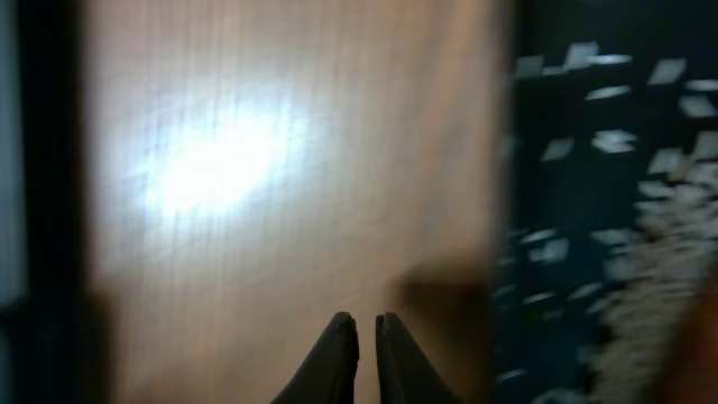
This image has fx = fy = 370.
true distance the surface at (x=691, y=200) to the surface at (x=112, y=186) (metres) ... 0.176
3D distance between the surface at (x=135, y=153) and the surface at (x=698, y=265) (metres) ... 0.174
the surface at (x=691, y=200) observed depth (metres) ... 0.101
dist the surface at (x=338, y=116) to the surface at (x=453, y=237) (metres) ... 0.051
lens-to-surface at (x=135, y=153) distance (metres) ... 0.118
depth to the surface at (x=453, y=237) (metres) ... 0.111
